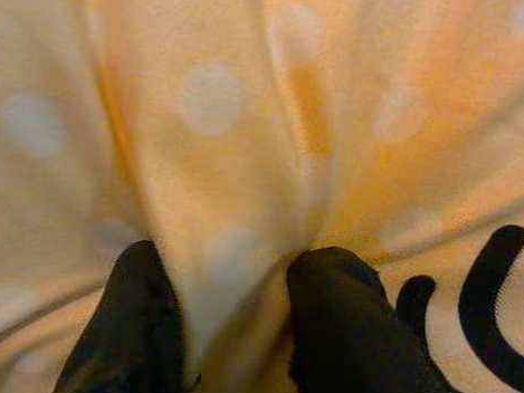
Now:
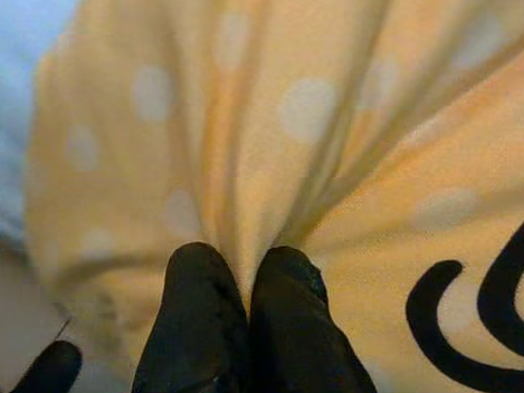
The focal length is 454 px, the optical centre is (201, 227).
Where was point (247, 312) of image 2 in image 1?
on the gripper
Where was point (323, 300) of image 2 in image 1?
on the gripper
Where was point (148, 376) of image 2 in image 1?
on the gripper
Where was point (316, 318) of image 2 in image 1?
on the gripper
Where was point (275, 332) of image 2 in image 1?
on the gripper
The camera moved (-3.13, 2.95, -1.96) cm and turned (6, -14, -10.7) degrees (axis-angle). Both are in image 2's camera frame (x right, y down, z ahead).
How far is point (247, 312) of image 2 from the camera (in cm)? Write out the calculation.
In image 1: it moves with the camera, so can't triangulate
Depth ≈ 7.8 cm
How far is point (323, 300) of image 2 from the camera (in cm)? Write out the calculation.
In image 1: it moves with the camera, so can't triangulate
Depth ≈ 7.6 cm
